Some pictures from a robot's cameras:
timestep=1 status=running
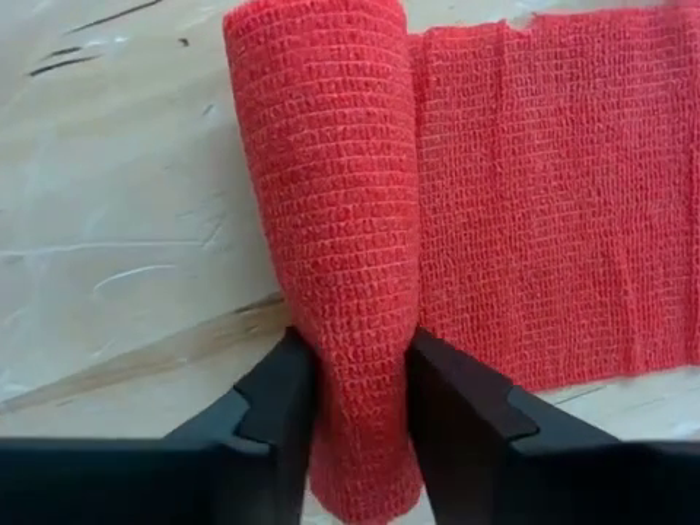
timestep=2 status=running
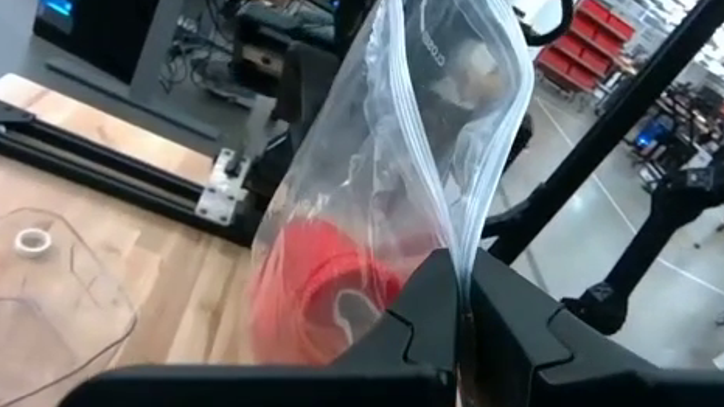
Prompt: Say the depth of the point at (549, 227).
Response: 3737 mm

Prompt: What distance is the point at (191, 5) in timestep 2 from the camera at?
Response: 2202 mm

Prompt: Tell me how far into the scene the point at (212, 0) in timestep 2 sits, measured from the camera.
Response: 2295 mm

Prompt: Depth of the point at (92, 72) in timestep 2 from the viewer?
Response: 2373 mm

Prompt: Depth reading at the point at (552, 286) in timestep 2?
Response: 3009 mm

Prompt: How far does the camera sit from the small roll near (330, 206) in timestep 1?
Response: 86 mm

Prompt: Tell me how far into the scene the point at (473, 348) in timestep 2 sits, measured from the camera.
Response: 87 mm

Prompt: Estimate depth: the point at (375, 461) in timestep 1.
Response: 93 mm

